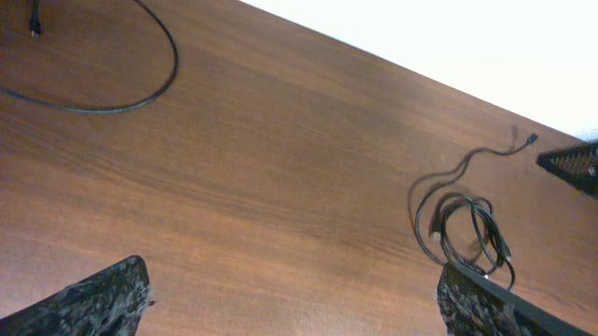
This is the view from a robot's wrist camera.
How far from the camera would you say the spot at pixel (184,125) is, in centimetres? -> Its depth is about 49.2 cm.
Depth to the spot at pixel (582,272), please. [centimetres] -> Around 62.7 cm.
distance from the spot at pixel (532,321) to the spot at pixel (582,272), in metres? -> ~0.805 m
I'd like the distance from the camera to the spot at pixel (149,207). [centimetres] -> The spot at pixel (149,207) sits about 43.6 cm away.
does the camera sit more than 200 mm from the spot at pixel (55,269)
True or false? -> True
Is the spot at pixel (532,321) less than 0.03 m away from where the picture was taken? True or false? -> False
